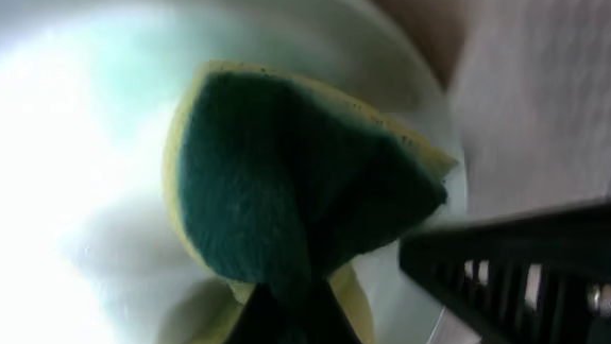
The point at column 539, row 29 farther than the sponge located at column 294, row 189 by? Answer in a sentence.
That's about 5.9 cm.
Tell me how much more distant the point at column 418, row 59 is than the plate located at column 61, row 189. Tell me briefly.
4.1 cm, approximately.
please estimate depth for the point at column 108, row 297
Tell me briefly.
Close to 9.7 cm.
